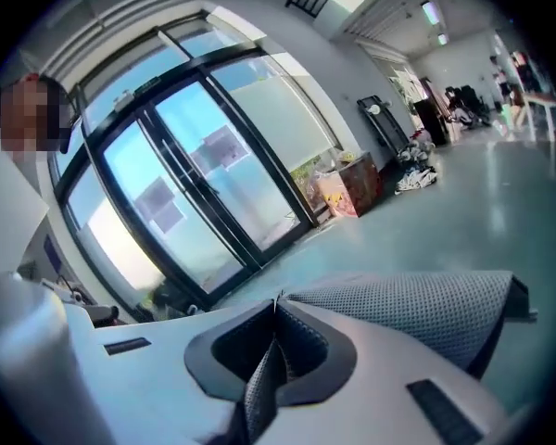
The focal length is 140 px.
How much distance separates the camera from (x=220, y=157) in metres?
1.298

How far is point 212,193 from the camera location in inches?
51.05

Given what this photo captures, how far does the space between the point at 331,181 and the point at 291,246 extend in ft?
2.660

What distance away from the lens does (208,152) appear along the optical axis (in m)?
1.256

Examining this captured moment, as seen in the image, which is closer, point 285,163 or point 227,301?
point 227,301

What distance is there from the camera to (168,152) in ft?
3.679

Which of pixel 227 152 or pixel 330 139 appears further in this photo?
pixel 330 139

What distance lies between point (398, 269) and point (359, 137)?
1531 millimetres

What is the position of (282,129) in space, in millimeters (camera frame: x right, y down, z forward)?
(49, -1089, 1480)

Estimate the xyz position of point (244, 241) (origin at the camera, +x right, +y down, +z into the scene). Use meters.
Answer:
(-0.355, 0.199, 1.435)

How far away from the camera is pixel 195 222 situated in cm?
128.9

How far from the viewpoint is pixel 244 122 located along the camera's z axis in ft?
4.184

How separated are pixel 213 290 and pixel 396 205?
2023 mm

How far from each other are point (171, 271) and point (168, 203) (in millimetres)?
710

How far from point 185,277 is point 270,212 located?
116.5 cm

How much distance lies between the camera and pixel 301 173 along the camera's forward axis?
160.1cm

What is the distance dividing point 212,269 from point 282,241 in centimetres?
82.6

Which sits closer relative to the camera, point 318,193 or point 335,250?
point 335,250

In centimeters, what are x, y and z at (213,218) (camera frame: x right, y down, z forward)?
(-64.1, -4.5, 132.2)

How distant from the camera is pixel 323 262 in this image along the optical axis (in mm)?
1031

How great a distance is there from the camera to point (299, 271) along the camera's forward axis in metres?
1.109
